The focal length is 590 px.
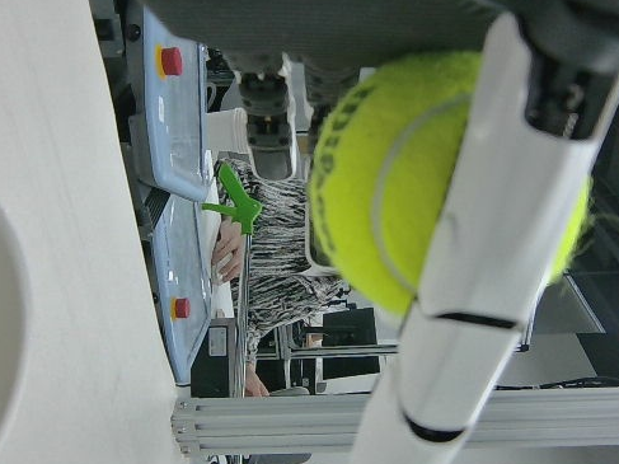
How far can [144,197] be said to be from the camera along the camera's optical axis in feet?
2.169

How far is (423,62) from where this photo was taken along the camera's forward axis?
9.9 centimetres

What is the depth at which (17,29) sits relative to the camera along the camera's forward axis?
36.9 centimetres

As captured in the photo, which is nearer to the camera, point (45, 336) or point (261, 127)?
point (261, 127)

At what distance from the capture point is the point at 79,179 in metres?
0.453

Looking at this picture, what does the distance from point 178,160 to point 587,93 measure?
63.5 cm

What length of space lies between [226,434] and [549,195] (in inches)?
25.47

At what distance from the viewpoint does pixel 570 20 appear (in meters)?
0.068

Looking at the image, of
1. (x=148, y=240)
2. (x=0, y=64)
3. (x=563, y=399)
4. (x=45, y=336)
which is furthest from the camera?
(x=148, y=240)

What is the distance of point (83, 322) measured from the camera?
45.5cm

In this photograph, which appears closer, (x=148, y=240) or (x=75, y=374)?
(x=75, y=374)

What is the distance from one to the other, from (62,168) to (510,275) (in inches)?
15.77

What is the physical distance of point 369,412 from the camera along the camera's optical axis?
11.7cm

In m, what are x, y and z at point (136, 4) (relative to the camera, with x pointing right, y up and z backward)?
(-0.175, 0.231, -0.596)

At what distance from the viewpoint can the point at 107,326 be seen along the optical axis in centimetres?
50.0

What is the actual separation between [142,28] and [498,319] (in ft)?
1.891

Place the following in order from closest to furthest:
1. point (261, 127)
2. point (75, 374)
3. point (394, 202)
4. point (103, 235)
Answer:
point (394, 202)
point (261, 127)
point (75, 374)
point (103, 235)

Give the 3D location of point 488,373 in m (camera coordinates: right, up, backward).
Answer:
(0.029, -0.023, -0.096)

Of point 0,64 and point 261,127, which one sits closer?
point 261,127

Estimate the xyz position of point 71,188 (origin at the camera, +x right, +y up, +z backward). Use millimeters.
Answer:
(-174, 32, -439)

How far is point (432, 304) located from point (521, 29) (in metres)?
0.043

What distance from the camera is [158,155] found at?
23.62 inches
